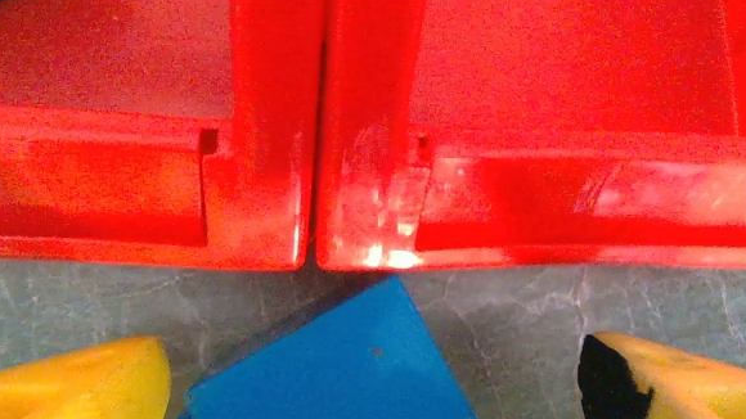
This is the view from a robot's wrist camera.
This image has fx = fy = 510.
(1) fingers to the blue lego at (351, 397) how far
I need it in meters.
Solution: The blue lego at (351, 397) sits 0.014 meters from the gripper's fingertips.
